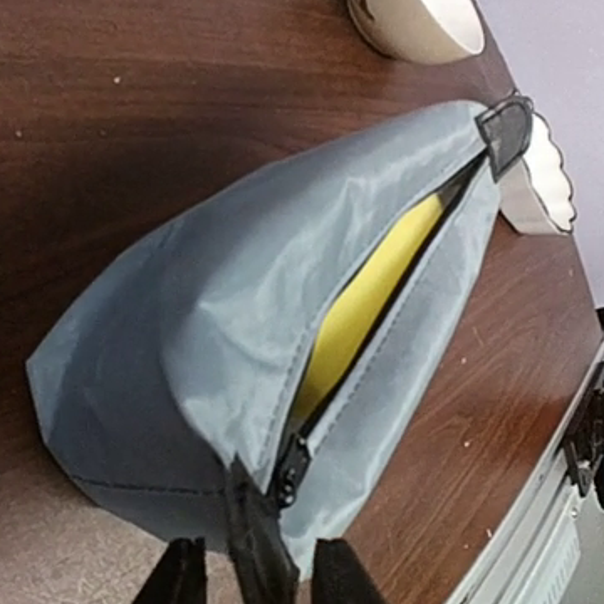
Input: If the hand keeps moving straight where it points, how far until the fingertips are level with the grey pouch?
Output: 2.5 centimetres along the approach axis.
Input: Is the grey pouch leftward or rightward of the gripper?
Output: From what I can see, left.
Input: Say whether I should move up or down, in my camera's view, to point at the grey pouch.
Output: Up, in the image.
